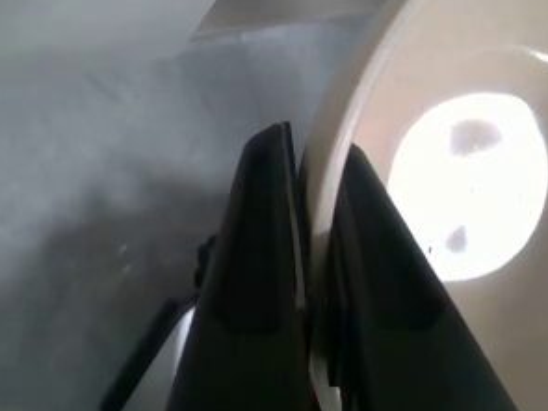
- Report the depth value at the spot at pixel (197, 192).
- 802 mm
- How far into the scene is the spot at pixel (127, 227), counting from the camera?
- 769 mm
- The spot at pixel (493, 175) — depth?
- 159 mm
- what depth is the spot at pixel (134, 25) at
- 544 mm
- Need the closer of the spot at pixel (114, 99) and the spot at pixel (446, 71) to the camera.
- the spot at pixel (446, 71)
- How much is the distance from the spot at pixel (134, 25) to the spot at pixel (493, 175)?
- 456 mm
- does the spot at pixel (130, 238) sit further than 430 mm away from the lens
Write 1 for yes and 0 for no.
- 1
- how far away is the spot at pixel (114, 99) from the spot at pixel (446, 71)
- 668 mm
